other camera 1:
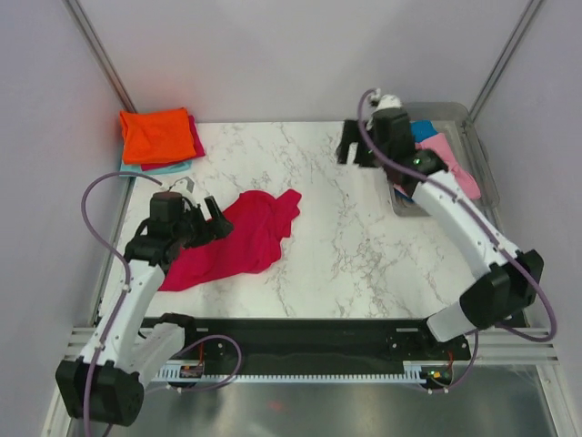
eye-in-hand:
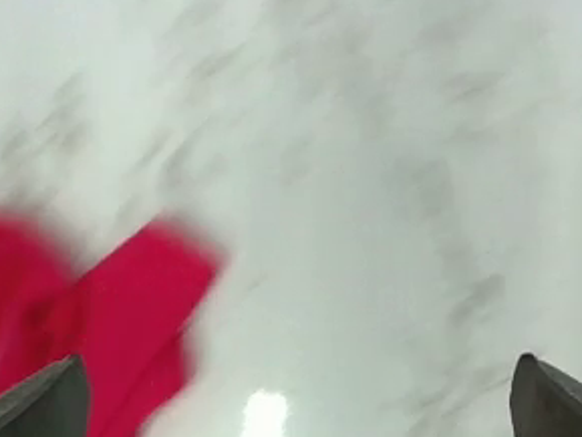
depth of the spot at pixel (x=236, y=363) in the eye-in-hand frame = 16.7 inches
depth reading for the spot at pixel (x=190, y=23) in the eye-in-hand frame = 18.6 inches
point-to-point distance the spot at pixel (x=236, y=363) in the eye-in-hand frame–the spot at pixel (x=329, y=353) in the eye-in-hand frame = 2.0 inches
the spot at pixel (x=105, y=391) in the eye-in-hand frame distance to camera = 16.6 inches
